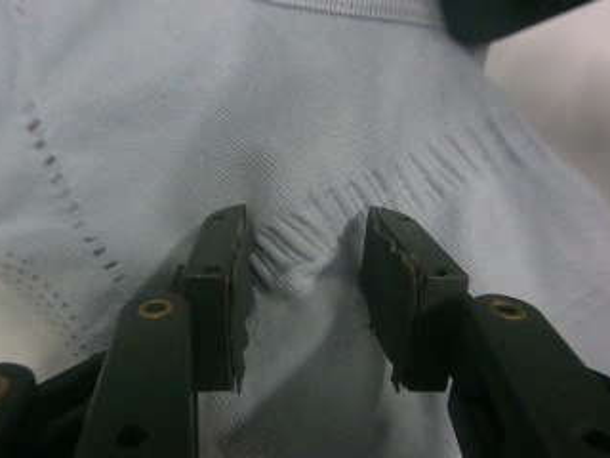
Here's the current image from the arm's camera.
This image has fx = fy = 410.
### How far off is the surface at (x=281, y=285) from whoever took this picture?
Approx. 10.5 centimeters.

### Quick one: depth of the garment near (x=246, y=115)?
Approx. 11.6 centimeters.

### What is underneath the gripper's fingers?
A light blue knitted fabric item is under the gripper's fingers.

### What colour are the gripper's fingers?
Black or very dark grey

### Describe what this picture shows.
A close-up view of a dark two-fingered gripper held open over a light blue, finely ribbed piece of knitwear with gathered folds and rows of small holes, with a pale surface visible at the edges.

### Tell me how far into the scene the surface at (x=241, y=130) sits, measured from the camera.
Approx. 11.5 centimeters.

